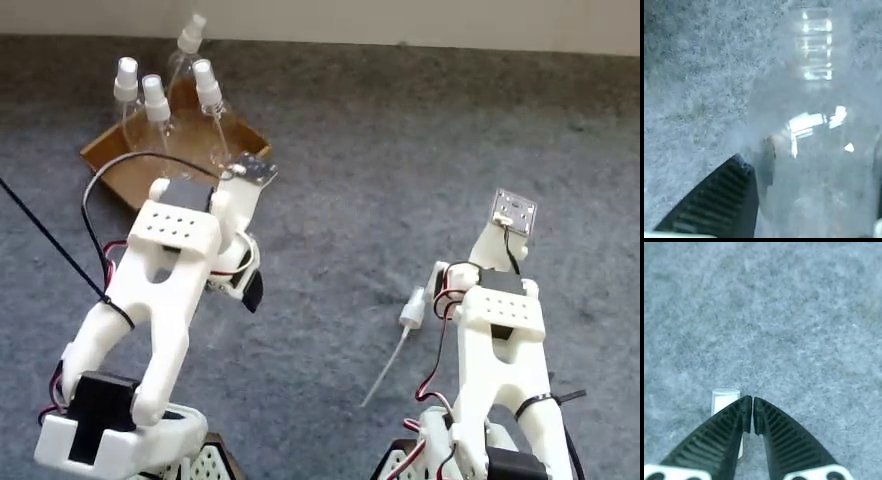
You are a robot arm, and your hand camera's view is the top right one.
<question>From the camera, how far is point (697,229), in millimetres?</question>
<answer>86 millimetres</answer>
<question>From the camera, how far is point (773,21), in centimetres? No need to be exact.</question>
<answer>15 centimetres</answer>
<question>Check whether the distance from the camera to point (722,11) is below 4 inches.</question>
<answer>Nope</answer>
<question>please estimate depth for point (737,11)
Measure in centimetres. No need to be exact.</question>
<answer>15 centimetres</answer>
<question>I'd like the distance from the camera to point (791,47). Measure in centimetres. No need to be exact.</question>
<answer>15 centimetres</answer>
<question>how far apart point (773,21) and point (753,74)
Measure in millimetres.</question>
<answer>30 millimetres</answer>
